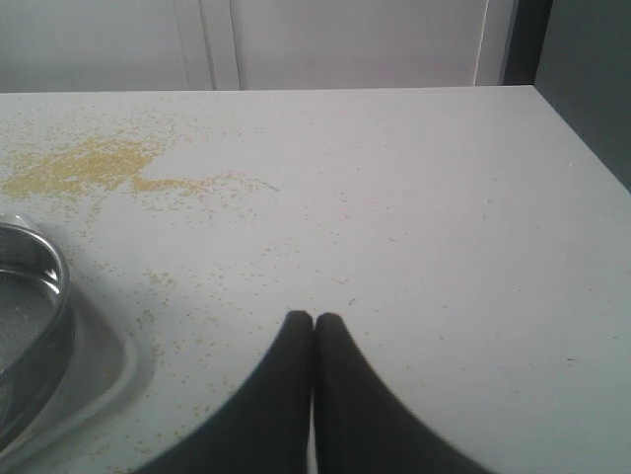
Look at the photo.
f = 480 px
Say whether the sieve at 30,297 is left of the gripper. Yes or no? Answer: yes
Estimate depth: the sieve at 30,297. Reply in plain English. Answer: The camera is 360mm from the sieve at 30,297.
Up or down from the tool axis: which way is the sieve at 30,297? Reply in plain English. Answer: You'd move down.
